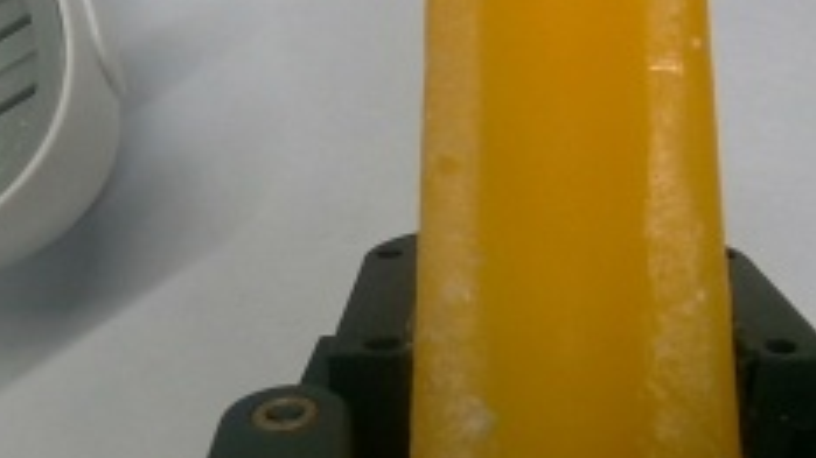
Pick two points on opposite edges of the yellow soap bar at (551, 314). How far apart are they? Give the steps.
Actual size ≈ 3.1 cm
Edges: (418, 314), (726, 314)
Apparent size = 726 - 418 = 308 px
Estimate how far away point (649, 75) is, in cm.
8.2
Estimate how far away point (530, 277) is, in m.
0.077
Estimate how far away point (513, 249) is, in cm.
7.7
